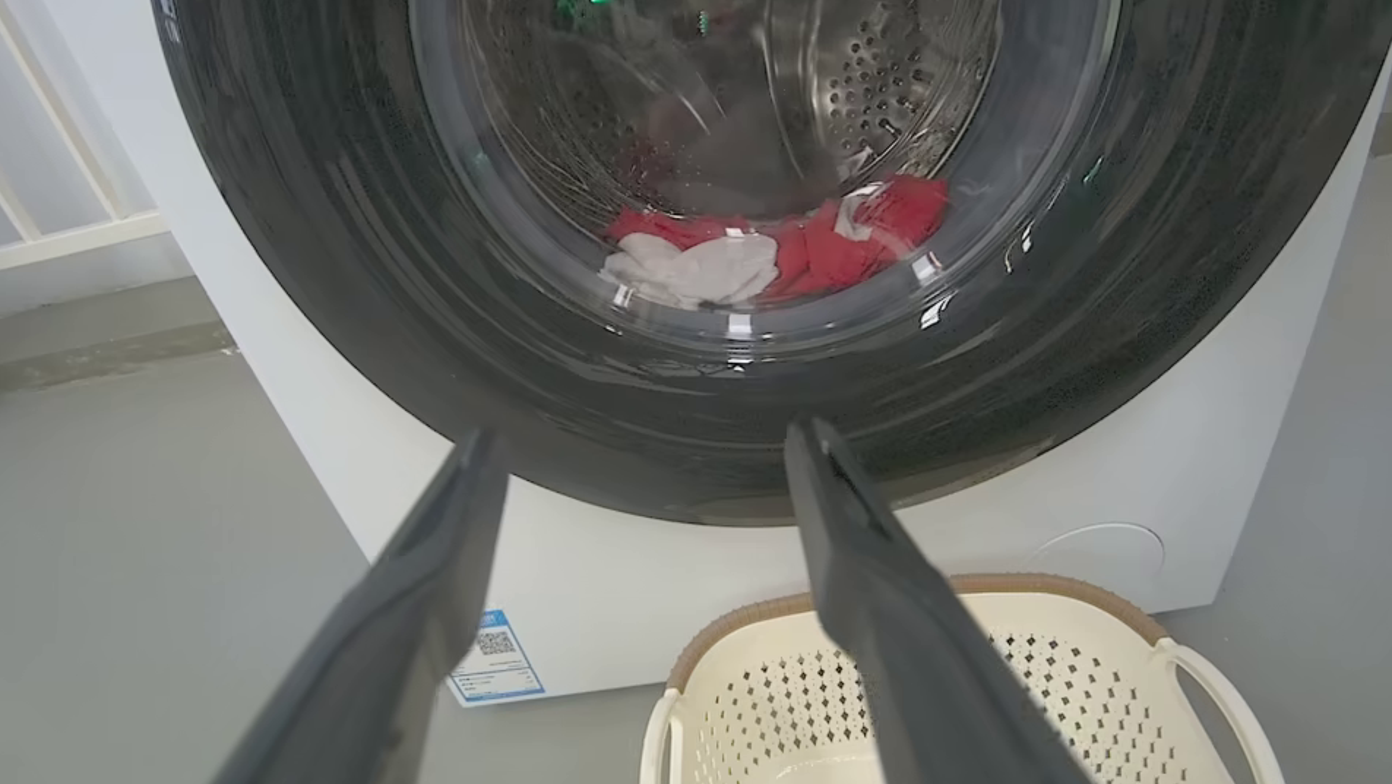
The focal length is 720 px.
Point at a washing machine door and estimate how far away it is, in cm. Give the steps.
Location: (1196, 174)
Edges: (208, 166), (1332, 166)
Apparent size = 1332 - 208 = 1124 px
Physical size ~ 44.9 cm
Depth = focal length * physical size / apparent size = 720 * 44.9 / 1124 = 28.8 cm
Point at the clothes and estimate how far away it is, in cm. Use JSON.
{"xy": [809, 247], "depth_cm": 39.7}
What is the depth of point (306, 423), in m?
0.385
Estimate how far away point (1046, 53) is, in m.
0.316
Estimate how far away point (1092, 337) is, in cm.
31.4
